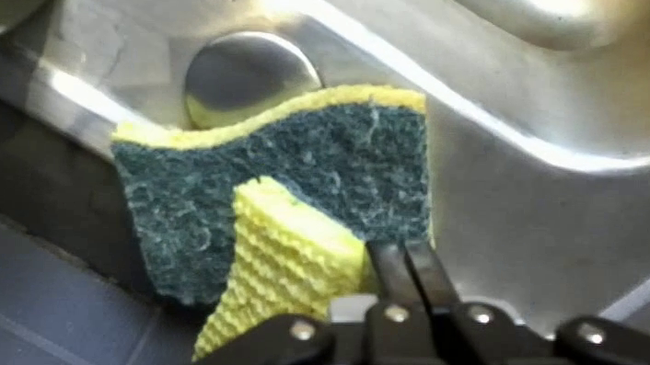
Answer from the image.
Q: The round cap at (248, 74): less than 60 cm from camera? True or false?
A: True
